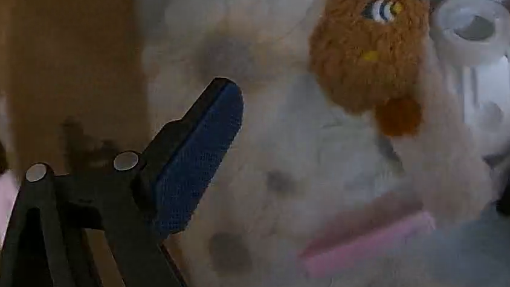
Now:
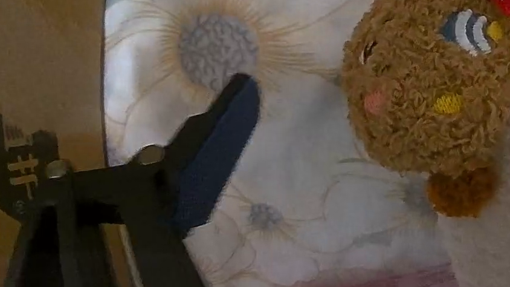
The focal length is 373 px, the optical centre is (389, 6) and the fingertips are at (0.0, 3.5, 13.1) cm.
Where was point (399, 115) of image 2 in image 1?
[342, 70]
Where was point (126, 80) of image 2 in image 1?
[164, 98]
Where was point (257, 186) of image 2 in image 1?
[269, 157]
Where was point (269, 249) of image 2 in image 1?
[287, 207]
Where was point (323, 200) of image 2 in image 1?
[318, 159]
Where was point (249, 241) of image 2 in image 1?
[271, 203]
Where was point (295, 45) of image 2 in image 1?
[280, 49]
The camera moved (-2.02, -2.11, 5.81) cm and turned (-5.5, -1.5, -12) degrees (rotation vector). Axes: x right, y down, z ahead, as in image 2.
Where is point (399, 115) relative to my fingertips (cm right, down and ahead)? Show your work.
Same point in image 1: (342, 70)
Lens distortion: small
Corrected for the turn = (342, 70) rotated by (5.5, 1.5, 12) degrees = (344, 24)
Disparity in y = 24 − 115 = -91 px
Pixels from centre = 24 − 6 = 18 px
Depth = (focal length × move down − pixels from centre × move ahead) / disparity = (373 × (-2.11) − 18 × 5.81) / (-91) = (-787.03 − 104.58) / (-91) = -891.61 / (-91) = 9.8 cm
Right of the camera = (x − centre x) × depth / focal length = (399 − 389) × 9.8 / 373 = 0.3 cm
Down from the camera = (y − centre y) × depth / focal length = (115 − 6) × 9.8 / 373 = 2.9 cm
Offset = (right, down, depth) − fingertips = (0.3, 2.9, 9.8) − (0.0, 3.5, 13.1) = (0.3, -0.6, -3.3) cm
Between the fingers? maybe
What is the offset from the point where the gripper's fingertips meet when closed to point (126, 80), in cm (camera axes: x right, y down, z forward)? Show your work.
Same point in image 1: (164, 98)
Lens distortion: too large to triangulate
Depth by eye ≈ 12.6 cm
Right of the camera ≈ -11.1 cm
Down from the camera ≈ 3.1 cm
Offset = (right, down, depth) − fingertips = (-11.1, 3.1, 12.6) − (0.0, 3.5, 13.1) = (-11.1, -0.4, -0.5) cm
Between the fingers? no
